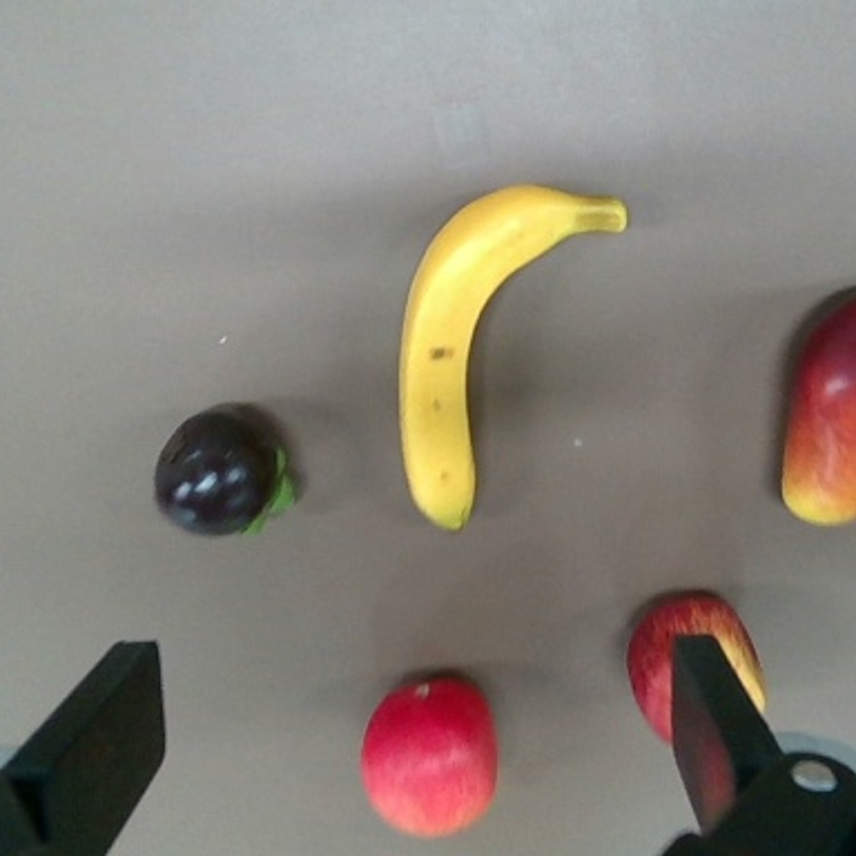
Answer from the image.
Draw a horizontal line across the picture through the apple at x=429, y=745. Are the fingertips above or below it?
Above.
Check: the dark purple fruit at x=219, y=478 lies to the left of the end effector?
Yes.
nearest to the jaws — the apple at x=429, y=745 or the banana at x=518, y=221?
banana
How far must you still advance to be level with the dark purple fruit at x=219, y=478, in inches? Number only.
9.8
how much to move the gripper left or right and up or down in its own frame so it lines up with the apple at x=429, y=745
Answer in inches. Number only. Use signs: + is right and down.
(-0.6, 7.1)
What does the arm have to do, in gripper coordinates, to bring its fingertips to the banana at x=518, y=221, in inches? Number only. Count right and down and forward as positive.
(1.1, -3.6, 9.5)
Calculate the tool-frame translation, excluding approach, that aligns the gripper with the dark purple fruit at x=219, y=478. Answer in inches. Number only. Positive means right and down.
(-4.5, 1.2)
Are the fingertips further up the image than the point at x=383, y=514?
No.
